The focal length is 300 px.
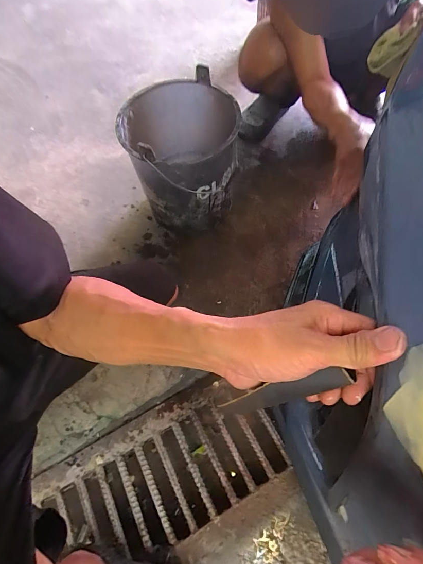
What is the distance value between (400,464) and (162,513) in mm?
626

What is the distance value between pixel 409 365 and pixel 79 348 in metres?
0.31

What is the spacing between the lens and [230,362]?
0.24 metres

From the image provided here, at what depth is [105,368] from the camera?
0.78 meters

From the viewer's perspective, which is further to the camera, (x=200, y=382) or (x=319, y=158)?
(x=319, y=158)

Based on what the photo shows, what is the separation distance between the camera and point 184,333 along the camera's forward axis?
26.3 centimetres

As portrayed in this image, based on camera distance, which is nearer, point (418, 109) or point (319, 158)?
point (418, 109)

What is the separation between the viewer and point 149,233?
95.3cm

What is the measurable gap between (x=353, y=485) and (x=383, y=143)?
359mm

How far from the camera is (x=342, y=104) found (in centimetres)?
62.1

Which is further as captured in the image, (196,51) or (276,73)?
(196,51)

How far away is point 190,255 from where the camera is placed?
0.90m

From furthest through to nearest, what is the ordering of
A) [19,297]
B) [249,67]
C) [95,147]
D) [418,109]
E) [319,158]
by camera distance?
1. [95,147]
2. [319,158]
3. [249,67]
4. [418,109]
5. [19,297]

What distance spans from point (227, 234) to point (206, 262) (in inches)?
4.70

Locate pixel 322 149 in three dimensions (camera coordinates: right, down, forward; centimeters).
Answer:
(38.2, -45.5, 103.4)

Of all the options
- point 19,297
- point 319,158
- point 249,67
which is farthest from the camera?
point 319,158

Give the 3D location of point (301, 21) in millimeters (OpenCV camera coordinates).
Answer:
(171, -496, 574)

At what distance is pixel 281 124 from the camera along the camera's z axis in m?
1.13

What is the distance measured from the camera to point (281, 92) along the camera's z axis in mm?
930

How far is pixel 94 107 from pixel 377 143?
1323 millimetres

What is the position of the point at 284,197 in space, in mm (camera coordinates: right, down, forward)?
(237, -276, 977)

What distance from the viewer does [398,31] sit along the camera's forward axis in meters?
0.44

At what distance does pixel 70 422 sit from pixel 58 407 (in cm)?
4.8
